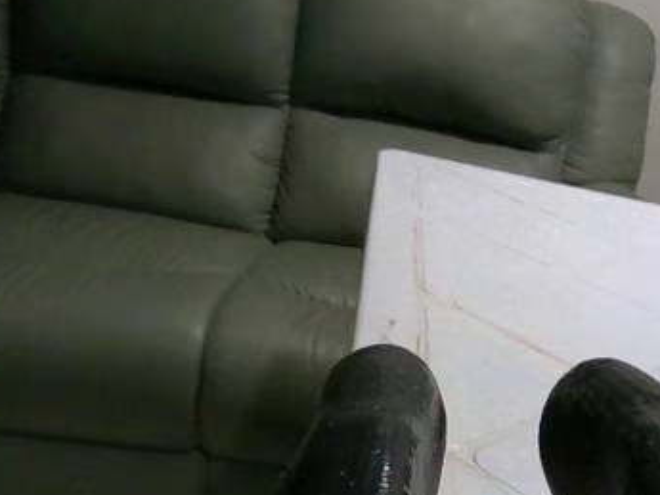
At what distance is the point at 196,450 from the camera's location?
1017mm

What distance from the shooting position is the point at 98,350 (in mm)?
957

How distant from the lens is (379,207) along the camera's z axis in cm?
59.4

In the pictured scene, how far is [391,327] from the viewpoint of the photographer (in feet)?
1.29

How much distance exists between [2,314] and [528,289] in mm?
708

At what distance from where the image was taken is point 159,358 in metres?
0.95

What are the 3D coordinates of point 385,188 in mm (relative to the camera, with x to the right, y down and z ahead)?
(46, -47, 640)

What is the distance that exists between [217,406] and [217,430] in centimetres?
3.9

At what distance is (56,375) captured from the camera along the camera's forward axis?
96.2cm

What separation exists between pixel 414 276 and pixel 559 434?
0.37 m

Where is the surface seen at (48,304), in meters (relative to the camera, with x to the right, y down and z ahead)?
(-0.331, 0.071, 0.981)

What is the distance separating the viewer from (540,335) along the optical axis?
0.41 metres

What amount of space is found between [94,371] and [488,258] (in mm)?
601

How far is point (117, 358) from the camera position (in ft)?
3.14

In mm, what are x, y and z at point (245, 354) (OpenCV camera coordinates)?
(-99, 130, 951)

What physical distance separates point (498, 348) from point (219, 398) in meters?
0.62

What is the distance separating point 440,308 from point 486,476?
0.16 metres

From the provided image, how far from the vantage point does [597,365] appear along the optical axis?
96 mm
